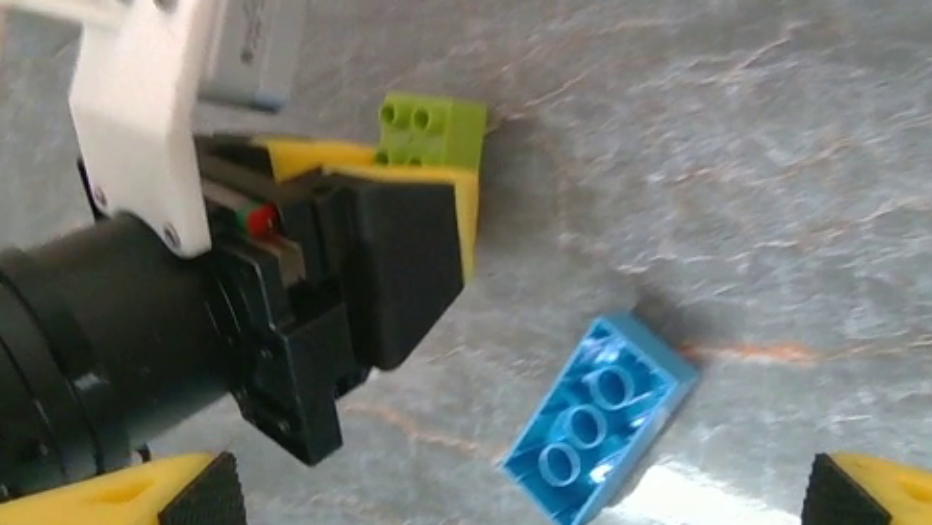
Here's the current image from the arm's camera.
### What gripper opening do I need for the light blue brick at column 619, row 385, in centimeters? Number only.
3.4

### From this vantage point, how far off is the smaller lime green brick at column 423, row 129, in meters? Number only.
0.262

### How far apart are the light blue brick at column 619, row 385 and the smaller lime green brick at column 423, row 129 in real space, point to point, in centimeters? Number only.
10.9

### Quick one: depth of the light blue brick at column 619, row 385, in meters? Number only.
0.231

